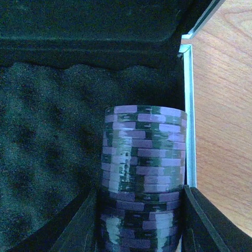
**What planar move lines the claw up with the foam at pixel <32, 158>, no forward motion? I need it in cm. Answer in JSON. Use signs: + is left and down.**
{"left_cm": 5.8, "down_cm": -0.8}

**Is the foam at pixel <32, 158> beyond where the jaws end up after a 4.4 cm advance along their pointing direction? Answer in JSON.**
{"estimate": false}

